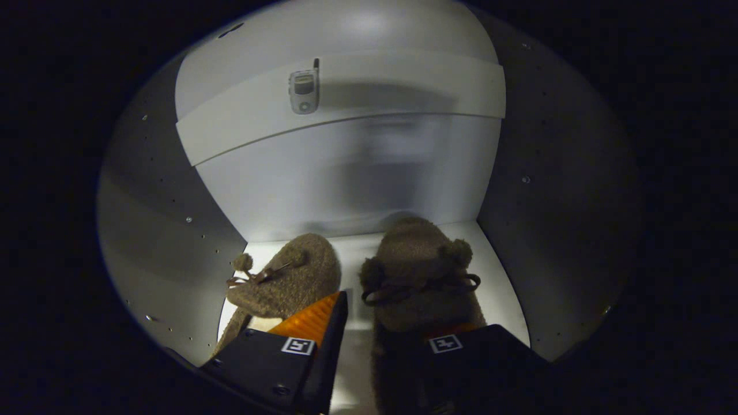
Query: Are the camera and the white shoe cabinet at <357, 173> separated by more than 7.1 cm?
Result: Yes.
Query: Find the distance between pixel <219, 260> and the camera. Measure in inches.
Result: About 7.2 in.
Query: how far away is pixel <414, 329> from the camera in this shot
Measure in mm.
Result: About 75 mm.
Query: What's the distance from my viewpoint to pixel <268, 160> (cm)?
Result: About 15.6 cm.
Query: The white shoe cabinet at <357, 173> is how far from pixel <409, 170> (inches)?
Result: About 2.0 in.
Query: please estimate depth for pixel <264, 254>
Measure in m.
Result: About 0.233 m.
